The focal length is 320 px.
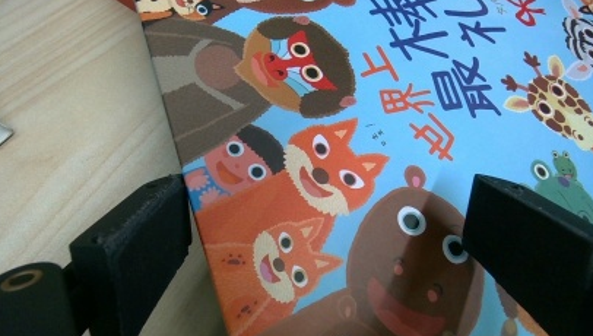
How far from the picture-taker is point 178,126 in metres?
0.090

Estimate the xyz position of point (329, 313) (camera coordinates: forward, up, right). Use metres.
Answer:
(0.078, -0.036, 0.008)

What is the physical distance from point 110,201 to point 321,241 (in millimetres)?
85

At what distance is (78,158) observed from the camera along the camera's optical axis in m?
0.122

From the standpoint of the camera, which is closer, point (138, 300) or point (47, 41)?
point (138, 300)

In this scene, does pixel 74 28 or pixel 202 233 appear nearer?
pixel 202 233

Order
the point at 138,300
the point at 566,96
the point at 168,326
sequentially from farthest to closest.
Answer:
1. the point at 566,96
2. the point at 168,326
3. the point at 138,300

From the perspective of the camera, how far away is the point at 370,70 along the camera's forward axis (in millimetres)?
110

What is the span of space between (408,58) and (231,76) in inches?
2.58

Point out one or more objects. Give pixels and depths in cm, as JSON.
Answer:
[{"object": "cover", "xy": [398, 139], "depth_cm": 10.0}]

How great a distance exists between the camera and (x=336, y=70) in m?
0.106

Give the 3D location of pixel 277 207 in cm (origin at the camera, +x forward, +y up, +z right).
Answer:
(8.5, -1.1, -0.5)

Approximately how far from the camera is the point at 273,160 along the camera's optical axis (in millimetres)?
90

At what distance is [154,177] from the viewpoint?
0.125 metres

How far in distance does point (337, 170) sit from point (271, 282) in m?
0.036

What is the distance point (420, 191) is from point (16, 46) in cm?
17.1

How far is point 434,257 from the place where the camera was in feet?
0.289

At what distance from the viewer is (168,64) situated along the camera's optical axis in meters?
0.097
